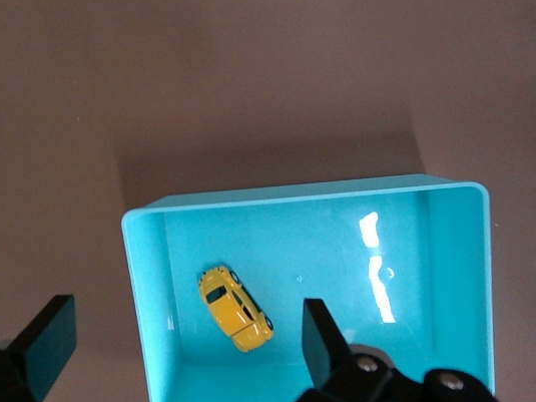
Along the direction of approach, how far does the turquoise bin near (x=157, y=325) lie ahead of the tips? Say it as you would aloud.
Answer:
Twenty-four centimetres.
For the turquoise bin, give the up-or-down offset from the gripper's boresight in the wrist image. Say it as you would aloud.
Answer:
Fourteen centimetres down.
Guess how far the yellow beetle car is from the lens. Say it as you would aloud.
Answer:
Forty-three centimetres.
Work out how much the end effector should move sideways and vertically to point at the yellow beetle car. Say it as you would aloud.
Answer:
Three centimetres right, then thirteen centimetres down.
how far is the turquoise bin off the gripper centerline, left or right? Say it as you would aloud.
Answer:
Five centimetres left.
